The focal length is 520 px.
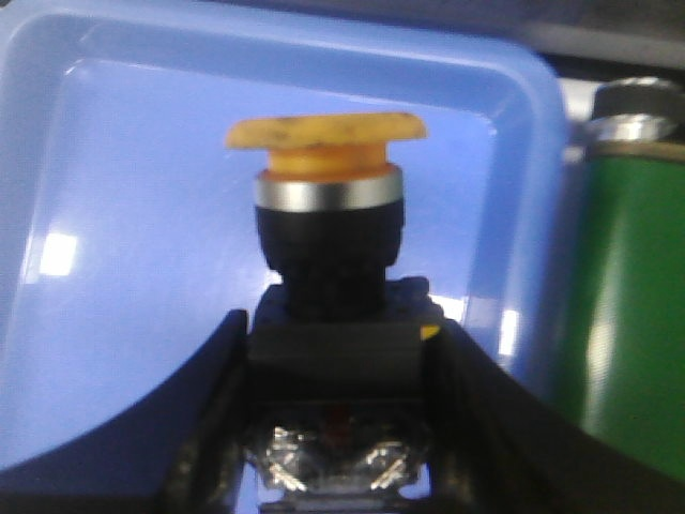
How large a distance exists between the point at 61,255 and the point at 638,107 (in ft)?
0.86

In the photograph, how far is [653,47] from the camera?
194mm

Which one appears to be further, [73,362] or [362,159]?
[73,362]

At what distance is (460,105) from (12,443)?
0.27 meters

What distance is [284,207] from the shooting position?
9.9 centimetres

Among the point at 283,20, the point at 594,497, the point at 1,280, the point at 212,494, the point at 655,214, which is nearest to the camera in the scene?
the point at 594,497

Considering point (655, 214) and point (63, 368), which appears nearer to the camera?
point (655, 214)

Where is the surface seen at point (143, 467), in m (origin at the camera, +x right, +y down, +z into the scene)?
(-0.024, 0.028, 0.063)

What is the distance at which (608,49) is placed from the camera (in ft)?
0.65

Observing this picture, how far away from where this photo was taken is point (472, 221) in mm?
249

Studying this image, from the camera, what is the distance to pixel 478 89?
233mm

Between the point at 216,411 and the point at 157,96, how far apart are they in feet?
0.72

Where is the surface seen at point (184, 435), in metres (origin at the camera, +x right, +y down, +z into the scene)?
(-0.021, 0.027, 0.070)

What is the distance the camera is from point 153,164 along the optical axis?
266 millimetres

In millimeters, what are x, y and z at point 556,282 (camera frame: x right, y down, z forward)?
(87, 20, 215)

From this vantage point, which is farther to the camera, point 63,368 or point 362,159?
point 63,368

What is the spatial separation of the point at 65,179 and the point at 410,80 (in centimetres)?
17.8

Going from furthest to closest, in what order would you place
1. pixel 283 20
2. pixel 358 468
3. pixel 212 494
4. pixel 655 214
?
pixel 283 20 → pixel 655 214 → pixel 358 468 → pixel 212 494

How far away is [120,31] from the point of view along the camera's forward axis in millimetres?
245

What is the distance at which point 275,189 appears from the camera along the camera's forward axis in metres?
0.10

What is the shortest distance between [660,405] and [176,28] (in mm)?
243

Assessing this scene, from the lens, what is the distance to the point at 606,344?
183mm

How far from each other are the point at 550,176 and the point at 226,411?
169mm
